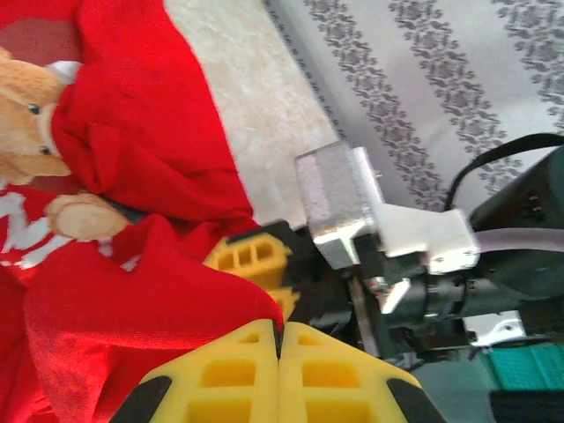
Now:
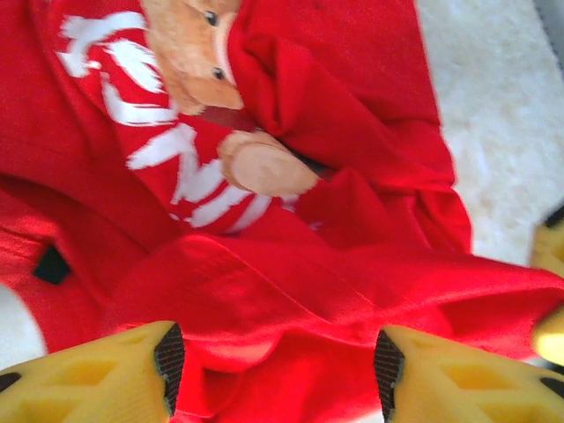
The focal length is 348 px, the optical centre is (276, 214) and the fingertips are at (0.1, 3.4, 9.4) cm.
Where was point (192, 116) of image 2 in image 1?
[21, 186]
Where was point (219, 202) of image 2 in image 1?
[46, 248]
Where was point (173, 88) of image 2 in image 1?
[1, 166]
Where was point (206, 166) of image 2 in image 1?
[34, 222]
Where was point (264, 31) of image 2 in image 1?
[80, 116]
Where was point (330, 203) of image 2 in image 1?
[135, 240]
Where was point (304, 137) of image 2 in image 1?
[122, 192]
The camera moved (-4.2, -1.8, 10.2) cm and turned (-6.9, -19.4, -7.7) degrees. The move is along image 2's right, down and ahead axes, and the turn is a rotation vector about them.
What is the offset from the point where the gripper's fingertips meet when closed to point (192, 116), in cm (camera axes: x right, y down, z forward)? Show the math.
Match in image 1: (21, 186)
Lens distortion: small, but there's too little parallax to triangulate reliably
Depth by eye ≈ 20.2 cm
Right of the camera = (x − centre x) × depth ÷ focal length = (192 − 276) × 20.2 ÷ 348 = -4.9 cm
Down from the camera = (y − centre y) × depth ÷ focal length = (116 − 214) × 20.2 ÷ 348 = -5.7 cm
Offset = (right, down, depth) − fingertips = (-4.9, -5.7, 20.2) − (0.1, 3.4, 9.4) = (-5.0, -9.1, 10.8) cm
If I closed now, would that point be between the fingertips? no
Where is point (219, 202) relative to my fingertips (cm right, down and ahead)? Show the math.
Match in image 1: (46, 248)
Lens distortion: small, but there's too little parallax to triangulate reliably
Depth by eye ≈ 18.6 cm
Right of the camera = (x − centre x) × depth ÷ focal length = (219 − 276) × 18.6 ÷ 348 = -3.0 cm
Down from the camera = (y − centre y) × depth ÷ focal length = (202 − 214) × 18.6 ÷ 348 = -0.6 cm
Offset = (right, down, depth) − fingertips = (-3.0, -0.6, 18.6) − (0.1, 3.4, 9.4) = (-3.1, -4.0, 9.2) cm
If I closed now, would that point be between the fingertips? no
